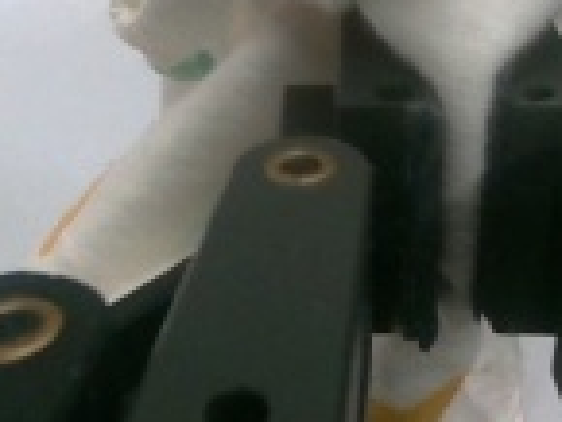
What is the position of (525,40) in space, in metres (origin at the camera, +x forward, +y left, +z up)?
(0.093, -0.028, 0.019)

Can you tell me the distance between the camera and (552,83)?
8.7 centimetres

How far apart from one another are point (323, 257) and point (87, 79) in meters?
0.239

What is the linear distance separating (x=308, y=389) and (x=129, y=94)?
24.7cm

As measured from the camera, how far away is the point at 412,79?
0.294ft

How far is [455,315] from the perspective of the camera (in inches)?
3.80

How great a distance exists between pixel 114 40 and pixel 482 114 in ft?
0.770

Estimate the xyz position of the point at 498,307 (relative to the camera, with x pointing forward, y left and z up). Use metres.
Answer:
(0.093, -0.024, -0.011)

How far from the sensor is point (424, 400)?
10.3 centimetres

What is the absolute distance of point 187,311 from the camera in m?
0.064

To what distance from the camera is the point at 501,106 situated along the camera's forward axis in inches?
3.40

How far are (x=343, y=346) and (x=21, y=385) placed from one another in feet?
0.072

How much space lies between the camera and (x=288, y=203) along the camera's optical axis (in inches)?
2.97

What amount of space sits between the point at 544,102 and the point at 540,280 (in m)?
0.020

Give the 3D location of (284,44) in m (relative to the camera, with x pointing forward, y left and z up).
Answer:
(0.113, -0.001, 0.023)

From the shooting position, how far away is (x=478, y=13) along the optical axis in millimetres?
90

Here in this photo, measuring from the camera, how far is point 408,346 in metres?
0.097
